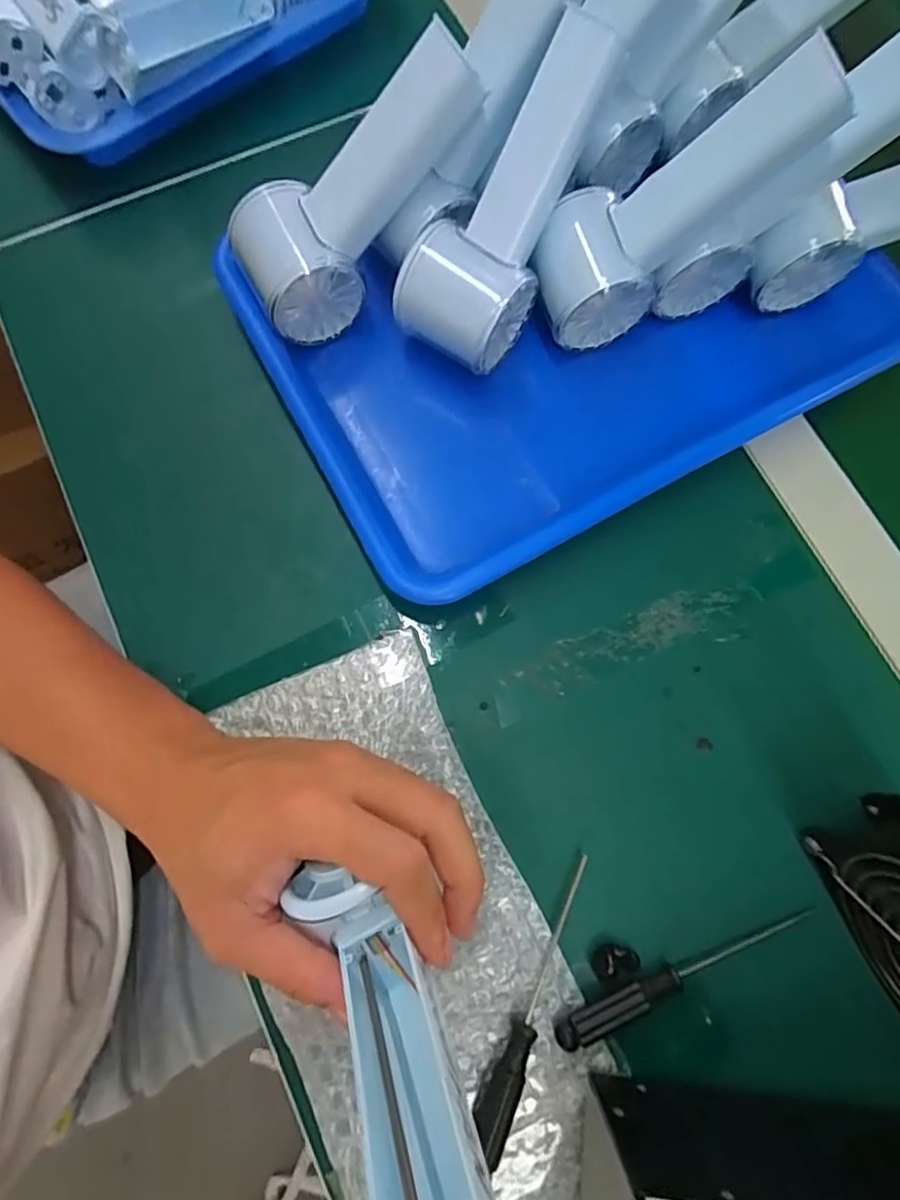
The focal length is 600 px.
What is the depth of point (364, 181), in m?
0.280
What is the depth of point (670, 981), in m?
0.261
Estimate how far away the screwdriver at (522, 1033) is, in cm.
26.3
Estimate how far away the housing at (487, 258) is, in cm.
30.0
